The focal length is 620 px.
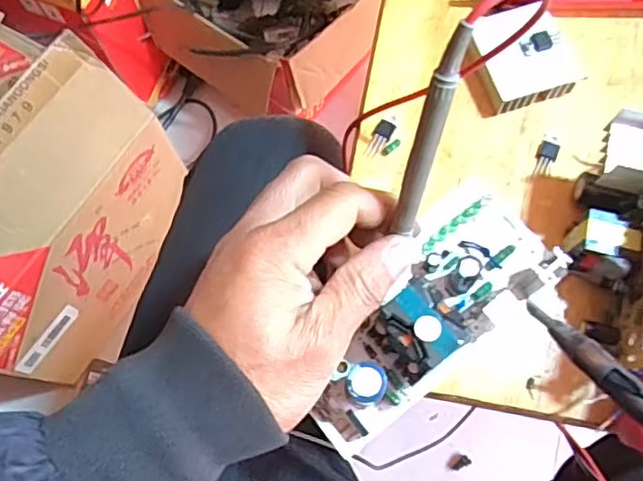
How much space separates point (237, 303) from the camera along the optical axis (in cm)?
24.8

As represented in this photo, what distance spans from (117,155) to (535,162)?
1.458 ft

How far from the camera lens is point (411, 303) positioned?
27.7 centimetres

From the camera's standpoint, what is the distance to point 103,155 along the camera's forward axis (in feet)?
2.07

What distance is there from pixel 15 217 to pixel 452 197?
442 mm

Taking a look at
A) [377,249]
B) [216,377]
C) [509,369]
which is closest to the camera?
[216,377]

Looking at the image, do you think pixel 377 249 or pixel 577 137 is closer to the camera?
pixel 377 249

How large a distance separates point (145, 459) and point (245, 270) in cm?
8.1

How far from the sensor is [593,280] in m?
0.31

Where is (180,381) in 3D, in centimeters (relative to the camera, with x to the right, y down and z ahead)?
(-5.5, 5.5, 24.3)

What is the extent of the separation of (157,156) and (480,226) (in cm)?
47.7

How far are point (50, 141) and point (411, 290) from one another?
17.67 inches

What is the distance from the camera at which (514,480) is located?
77.0cm

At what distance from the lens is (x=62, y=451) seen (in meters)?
0.24

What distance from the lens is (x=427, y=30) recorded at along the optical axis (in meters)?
0.37

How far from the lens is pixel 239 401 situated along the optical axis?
0.24 m

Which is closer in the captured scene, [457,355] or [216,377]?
[216,377]

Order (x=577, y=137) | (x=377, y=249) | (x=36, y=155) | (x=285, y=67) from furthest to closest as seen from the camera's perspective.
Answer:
(x=285, y=67) > (x=36, y=155) > (x=577, y=137) > (x=377, y=249)

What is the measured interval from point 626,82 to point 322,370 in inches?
9.77

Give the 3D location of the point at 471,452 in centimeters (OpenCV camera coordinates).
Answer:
(19.7, 27.9, 80.4)

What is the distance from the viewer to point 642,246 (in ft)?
0.95

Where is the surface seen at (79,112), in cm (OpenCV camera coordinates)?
(-23.0, -12.2, 60.7)

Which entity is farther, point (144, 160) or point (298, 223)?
point (144, 160)
